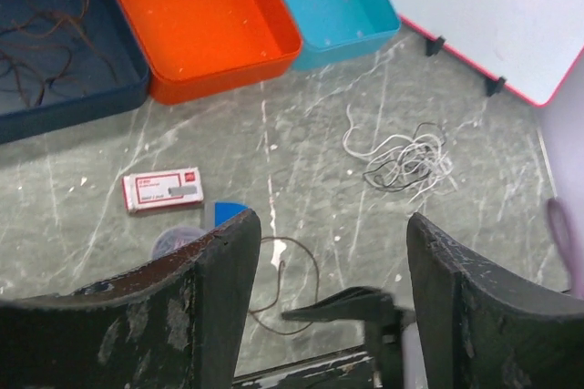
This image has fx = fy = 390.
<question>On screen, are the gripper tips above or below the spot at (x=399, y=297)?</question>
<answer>above</answer>
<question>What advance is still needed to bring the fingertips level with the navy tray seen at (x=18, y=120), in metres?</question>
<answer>0.159</answer>
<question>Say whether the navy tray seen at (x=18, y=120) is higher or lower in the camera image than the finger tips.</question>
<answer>higher</answer>
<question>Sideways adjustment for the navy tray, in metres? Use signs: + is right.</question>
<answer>-0.276</answer>
